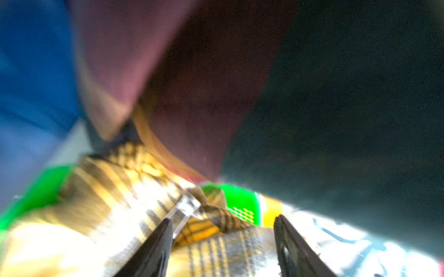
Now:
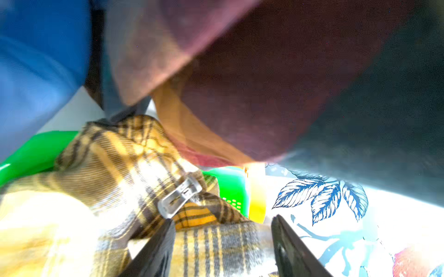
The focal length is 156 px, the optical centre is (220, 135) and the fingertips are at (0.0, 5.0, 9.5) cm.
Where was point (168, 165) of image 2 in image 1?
[165, 185]
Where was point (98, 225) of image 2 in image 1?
[99, 251]
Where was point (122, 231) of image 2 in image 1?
[123, 256]
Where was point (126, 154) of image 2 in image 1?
[120, 181]
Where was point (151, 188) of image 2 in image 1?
[150, 210]
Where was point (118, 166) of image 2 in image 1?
[112, 194]
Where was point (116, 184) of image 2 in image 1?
[111, 210]
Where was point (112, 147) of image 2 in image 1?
[105, 176]
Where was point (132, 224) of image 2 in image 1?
[134, 248]
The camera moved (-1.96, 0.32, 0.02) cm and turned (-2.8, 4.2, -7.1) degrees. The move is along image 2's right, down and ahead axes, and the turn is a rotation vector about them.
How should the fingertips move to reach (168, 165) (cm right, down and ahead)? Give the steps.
Same point in image 1: (165, 185)
Lens distortion: small
Corrected for the turn = (165, 185) rotated by (2.8, -4.2, 7.1) degrees = (147, 170)
Parallax in x = 147 - 168 = -21 px
Pixels from centre = 147 - 220 = -73 px
Depth = (focal length * move right - pixels from centre * move ahead) / parallax = (156 * (-1.96) - (-73) * 0.02) / (-21) = (-305.76 - (-1.46)) / (-21) = -304.3 / (-21) = 14.5 cm
Right of the camera: about -4.8 cm
Down from the camera: about 2.6 cm
Offset = (right, down, depth) - fingertips = (-4.8, 2.6, 14.5) - (0.0, 5.0, 9.5) = (-4.8, -2.4, 5.0) cm
Would closing now pinch that exact spot? no
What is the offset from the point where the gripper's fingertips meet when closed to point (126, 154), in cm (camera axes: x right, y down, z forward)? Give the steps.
Same point in image 1: (120, 181)
Lens distortion: small
Corrected for the turn = (120, 181) rotated by (2.8, -4.2, 7.1) degrees = (100, 161)
Parallax in x = 100 - 126 = -26 px
Pixels from centre = 100 - 220 = -120 px
Depth = (focal length * move right - pixels from centre * move ahead) / parallax = (156 * (-1.96) - (-120) * 0.02) / (-26) = (-305.76 - (-2.4)) / (-26) = -303.36 / (-26) = 11.7 cm
Right of the camera = (x - centre x) * depth / focal length = (126 - 220) * 11.7 / 156 = -7.0 cm
Down from the camera = (y - centre y) * depth / focal length = (154 - 135) * 11.7 / 156 = 1.4 cm
Offset = (right, down, depth) - fingertips = (-7.0, 1.4, 11.7) - (0.0, 5.0, 9.5) = (-7.0, -3.6, 2.2) cm
Would closing now pinch that exact spot? no
